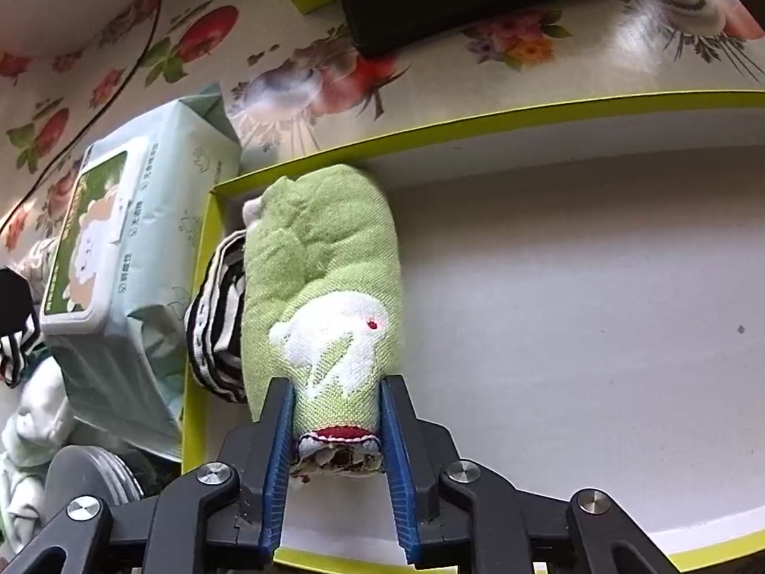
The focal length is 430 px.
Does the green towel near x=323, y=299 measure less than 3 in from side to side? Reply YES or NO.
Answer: YES
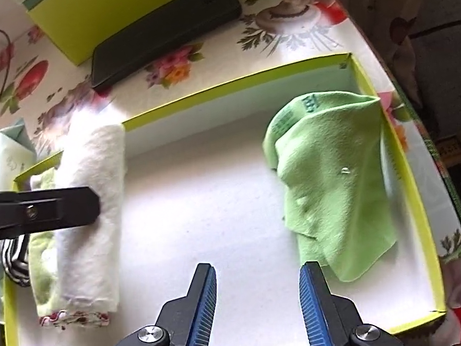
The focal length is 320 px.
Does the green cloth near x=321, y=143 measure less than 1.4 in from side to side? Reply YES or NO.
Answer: NO
